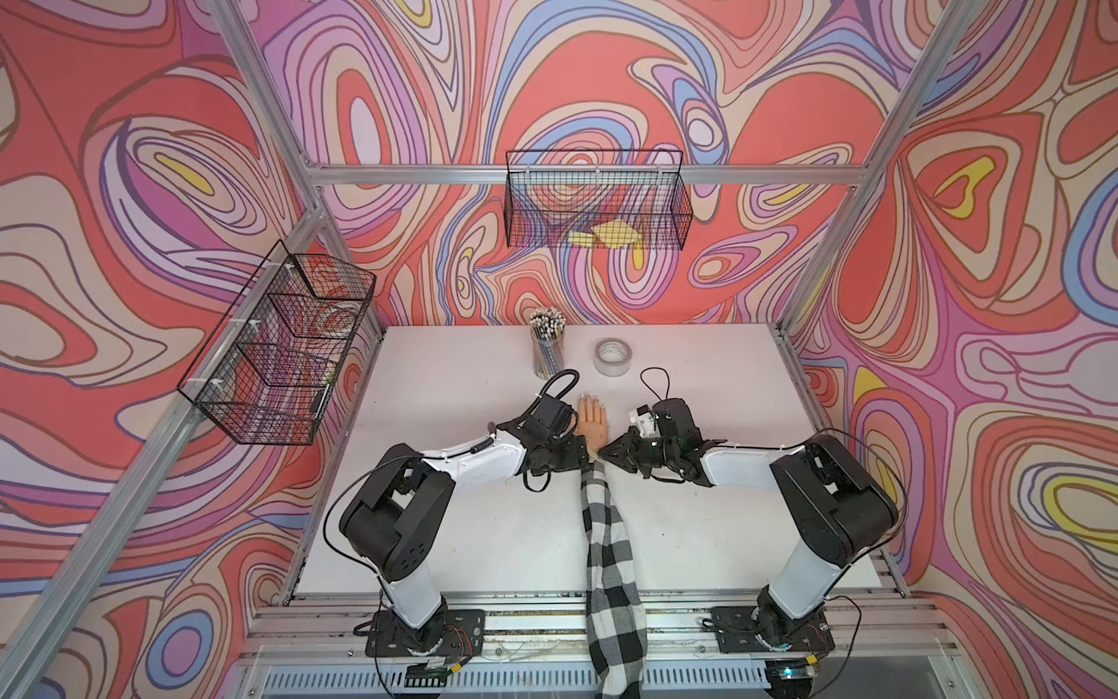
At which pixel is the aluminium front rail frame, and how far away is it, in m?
(298, 635), 0.760 m
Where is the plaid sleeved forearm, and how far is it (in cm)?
(611, 567), 78.4 cm
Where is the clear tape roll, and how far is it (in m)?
(611, 356), 1.151 m
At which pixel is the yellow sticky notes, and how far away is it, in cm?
(617, 234), 93.3 cm
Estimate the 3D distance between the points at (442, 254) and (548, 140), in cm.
38.9
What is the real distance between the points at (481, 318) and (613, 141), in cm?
58.7
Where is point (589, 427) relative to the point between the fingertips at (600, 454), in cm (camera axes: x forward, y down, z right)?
7.5, -4.7, -1.9
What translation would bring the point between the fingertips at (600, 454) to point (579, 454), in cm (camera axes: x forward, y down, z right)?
-7.6, -1.6, -4.9
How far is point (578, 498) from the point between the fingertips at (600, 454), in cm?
10.3
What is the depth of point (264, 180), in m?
0.804
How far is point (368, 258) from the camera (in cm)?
109.0
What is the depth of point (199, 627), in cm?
65.3
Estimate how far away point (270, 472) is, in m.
0.824
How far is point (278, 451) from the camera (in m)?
0.850
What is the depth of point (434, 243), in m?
1.066
